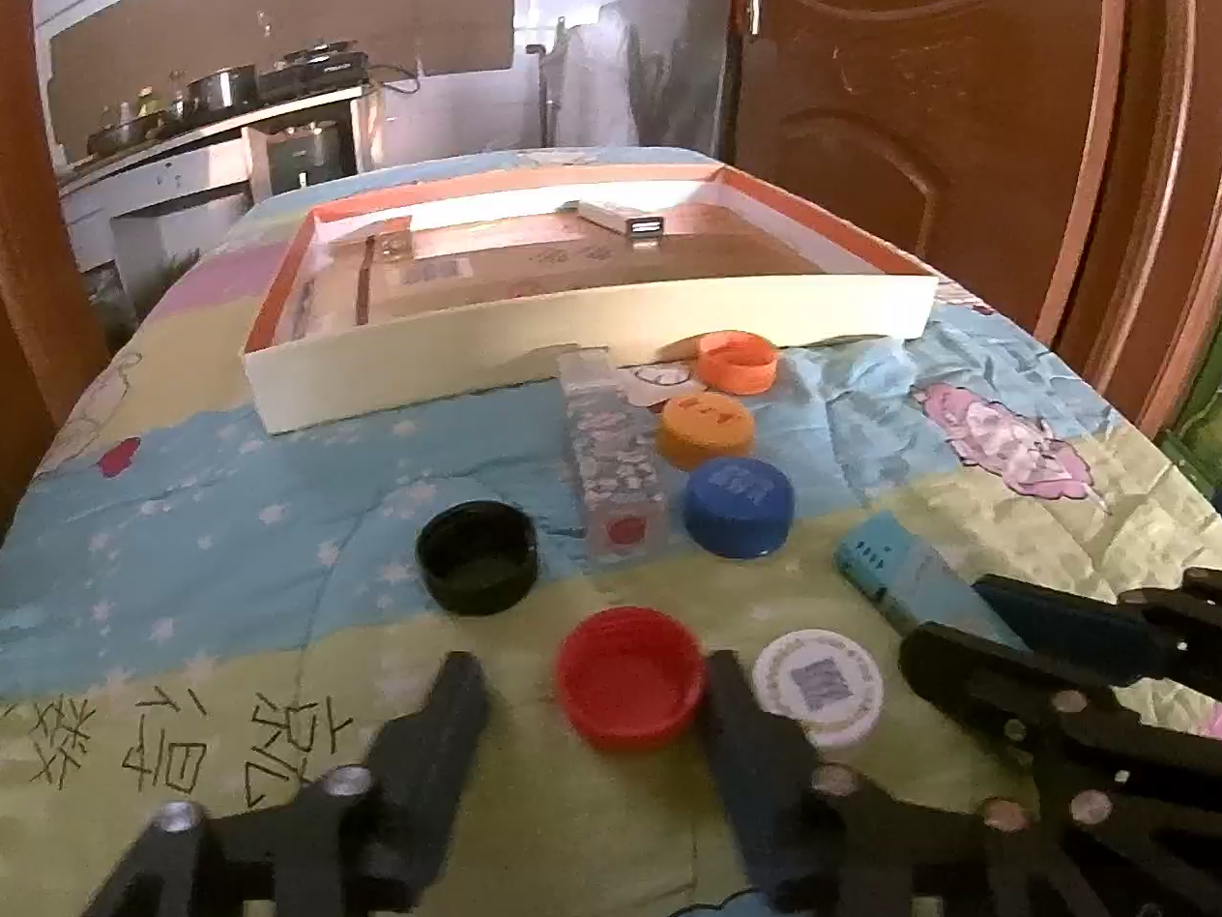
From the camera's view, which side of the printed code at pixel x=819, y=690 should you push, left or right, to slide it toward the red plastic bottle cap at pixel x=630, y=690? -> right
After a quarter turn counterclockwise, is the red plastic bottle cap at pixel x=630, y=690 below or above the printed code at pixel x=819, y=690? -> below
